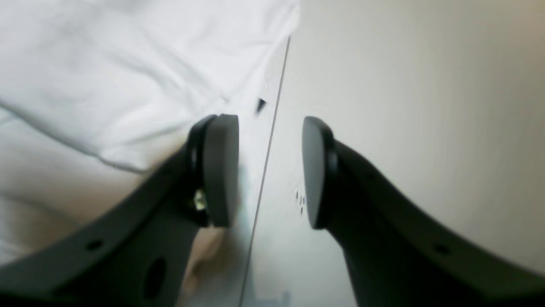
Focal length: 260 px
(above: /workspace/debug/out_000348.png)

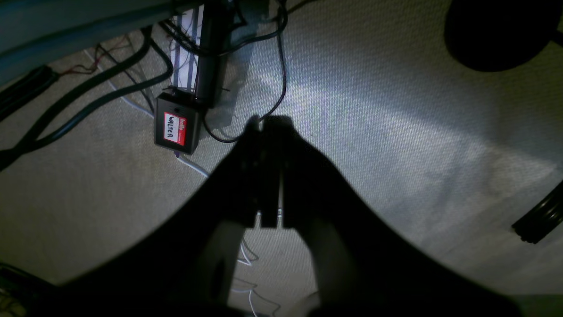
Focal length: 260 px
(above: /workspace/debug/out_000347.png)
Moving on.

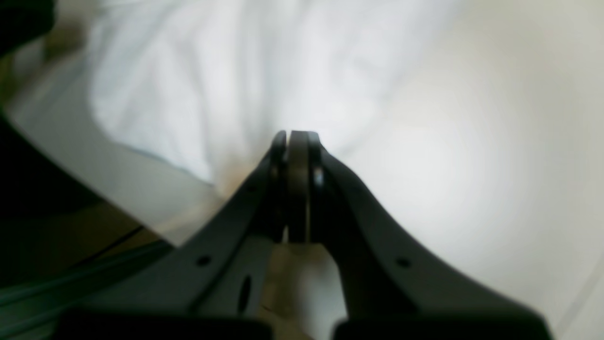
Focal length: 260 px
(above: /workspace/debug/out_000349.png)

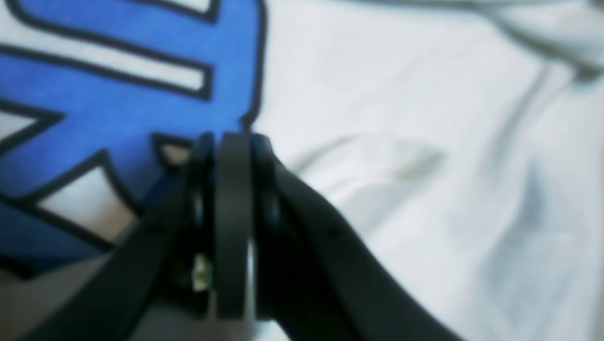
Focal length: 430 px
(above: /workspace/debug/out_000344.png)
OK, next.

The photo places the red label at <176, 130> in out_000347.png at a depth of 21.4 inches.
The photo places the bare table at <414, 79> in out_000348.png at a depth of 9.2 inches.
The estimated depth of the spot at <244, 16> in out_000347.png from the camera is 17.4 inches.
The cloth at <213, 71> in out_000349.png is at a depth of 7.3 inches.
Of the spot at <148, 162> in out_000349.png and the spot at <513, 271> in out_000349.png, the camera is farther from the spot at <148, 162> in out_000349.png.
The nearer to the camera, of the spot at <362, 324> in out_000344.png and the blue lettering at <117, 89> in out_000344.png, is the spot at <362, 324> in out_000344.png.
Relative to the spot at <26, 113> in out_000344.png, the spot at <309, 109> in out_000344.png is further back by 1.4 inches.
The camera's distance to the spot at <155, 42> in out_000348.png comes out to 5.8 inches.
